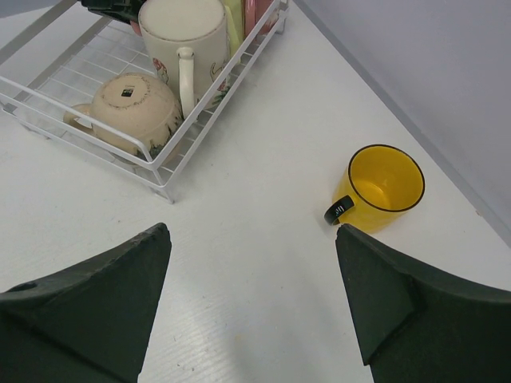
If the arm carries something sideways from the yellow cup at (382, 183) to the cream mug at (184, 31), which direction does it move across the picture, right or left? left
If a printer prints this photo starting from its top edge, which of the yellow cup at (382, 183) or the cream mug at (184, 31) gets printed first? the cream mug
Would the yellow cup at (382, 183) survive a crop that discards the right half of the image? no
